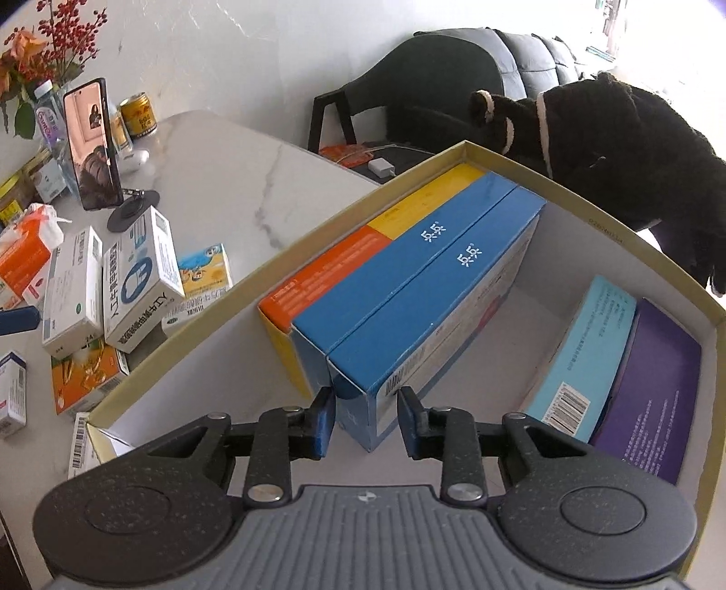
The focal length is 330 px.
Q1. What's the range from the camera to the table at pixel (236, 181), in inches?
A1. It's 15.4 inches away.

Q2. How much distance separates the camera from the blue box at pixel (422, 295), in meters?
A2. It's 0.153 meters away.

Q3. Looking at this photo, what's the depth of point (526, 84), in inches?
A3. 48.3 inches.

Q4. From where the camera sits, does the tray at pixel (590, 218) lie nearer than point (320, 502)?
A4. no

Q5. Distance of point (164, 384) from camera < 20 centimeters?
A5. yes

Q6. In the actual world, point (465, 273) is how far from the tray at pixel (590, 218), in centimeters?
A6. approx 11.8 centimeters

